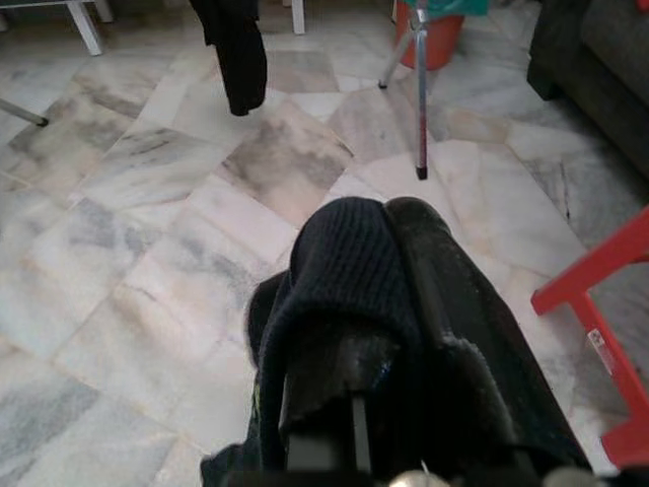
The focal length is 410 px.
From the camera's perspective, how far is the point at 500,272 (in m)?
0.910

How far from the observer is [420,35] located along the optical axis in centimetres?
95.0

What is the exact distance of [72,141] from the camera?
46.71 inches

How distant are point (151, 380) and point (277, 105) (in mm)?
862

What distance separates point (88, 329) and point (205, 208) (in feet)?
1.221

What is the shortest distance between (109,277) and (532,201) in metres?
1.031

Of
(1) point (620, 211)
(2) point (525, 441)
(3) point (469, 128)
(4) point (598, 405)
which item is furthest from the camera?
(3) point (469, 128)

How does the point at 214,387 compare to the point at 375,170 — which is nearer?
the point at 214,387

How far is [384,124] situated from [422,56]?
262 mm

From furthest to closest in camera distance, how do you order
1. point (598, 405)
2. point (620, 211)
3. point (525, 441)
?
point (620, 211) > point (598, 405) > point (525, 441)

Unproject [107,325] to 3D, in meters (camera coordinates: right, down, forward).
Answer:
(-0.451, 0.183, 0.854)

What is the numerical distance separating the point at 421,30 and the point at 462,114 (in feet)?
1.207

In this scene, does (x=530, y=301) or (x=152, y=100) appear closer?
(x=530, y=301)

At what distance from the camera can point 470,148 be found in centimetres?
114.7

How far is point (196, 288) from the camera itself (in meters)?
0.899

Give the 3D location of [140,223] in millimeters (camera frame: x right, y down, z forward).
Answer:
(-450, -34, 1004)

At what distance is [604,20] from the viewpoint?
0.963 meters

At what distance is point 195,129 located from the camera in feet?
3.969

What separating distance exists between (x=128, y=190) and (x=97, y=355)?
1.453 feet

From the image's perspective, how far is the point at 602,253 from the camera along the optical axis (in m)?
0.678

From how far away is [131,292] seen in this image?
89.5cm

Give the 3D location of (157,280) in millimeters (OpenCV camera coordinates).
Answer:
(-371, 95, 912)
